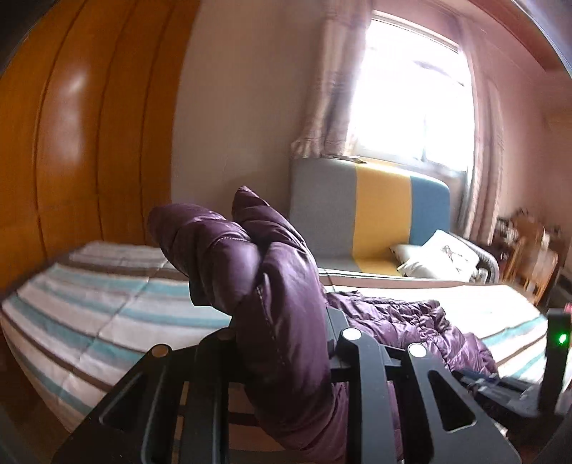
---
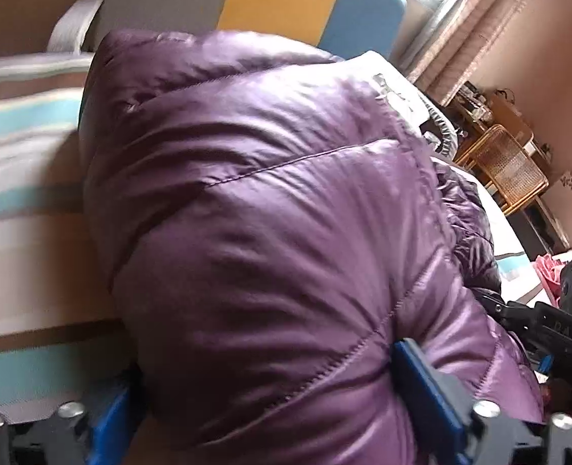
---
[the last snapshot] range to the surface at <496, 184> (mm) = 1339
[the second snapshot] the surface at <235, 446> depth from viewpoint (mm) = 61
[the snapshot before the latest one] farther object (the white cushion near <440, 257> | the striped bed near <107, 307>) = white cushion
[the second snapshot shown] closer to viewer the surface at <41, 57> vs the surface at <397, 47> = surface at <41, 57>
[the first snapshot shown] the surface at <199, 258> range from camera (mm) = 93
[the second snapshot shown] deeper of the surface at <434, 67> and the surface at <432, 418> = surface at <434, 67>
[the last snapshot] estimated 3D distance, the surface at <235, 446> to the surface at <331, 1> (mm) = 1219
